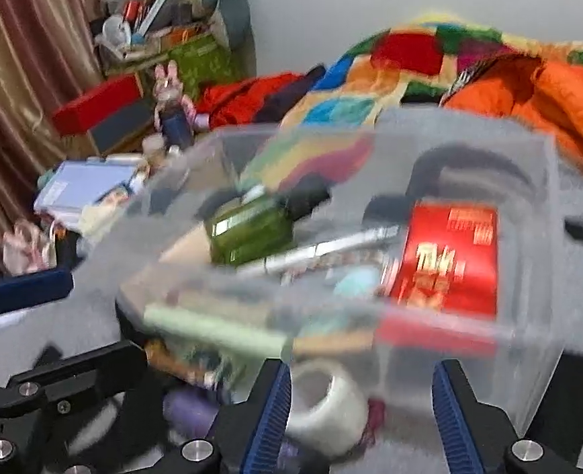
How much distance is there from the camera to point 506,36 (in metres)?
0.781

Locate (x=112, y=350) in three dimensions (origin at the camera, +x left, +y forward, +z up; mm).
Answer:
(66, 137, -39)

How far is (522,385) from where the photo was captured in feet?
0.423

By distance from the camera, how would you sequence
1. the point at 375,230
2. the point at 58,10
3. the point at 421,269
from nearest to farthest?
the point at 421,269 < the point at 375,230 < the point at 58,10

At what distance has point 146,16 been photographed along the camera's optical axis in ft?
5.645

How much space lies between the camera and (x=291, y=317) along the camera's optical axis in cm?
17.0

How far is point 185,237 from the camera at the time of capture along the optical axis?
309mm

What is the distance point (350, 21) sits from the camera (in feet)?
5.466

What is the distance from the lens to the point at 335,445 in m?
0.158

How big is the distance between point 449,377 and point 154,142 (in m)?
1.208

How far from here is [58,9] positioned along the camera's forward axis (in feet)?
4.979

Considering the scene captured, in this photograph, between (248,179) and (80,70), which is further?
(80,70)

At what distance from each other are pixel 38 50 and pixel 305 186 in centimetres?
189.5

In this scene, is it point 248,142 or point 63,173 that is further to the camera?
point 63,173

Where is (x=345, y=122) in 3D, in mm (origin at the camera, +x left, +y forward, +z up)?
(-92, 715, 204)

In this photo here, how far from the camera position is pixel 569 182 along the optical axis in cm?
37.0

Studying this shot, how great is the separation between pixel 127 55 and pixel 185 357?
1924mm

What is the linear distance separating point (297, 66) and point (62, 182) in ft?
4.386

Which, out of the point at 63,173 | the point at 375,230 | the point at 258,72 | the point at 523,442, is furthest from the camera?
the point at 258,72

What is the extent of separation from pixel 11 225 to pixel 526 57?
2.041 m

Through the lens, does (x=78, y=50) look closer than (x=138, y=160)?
No

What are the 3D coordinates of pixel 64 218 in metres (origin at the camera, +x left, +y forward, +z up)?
(0.534, 0.865, 0.051)

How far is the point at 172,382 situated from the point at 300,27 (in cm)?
188.6
